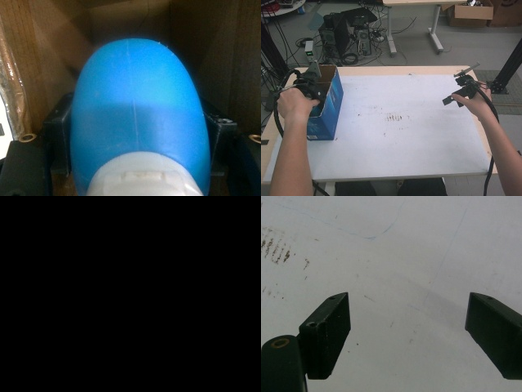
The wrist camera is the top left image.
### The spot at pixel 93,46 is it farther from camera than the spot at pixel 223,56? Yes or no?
yes

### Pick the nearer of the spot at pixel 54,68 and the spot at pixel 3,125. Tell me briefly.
The spot at pixel 54,68.

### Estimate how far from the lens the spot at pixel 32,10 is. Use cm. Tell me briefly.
Estimated at 7.6cm.

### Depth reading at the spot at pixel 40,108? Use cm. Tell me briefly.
I'd say 6.9cm.

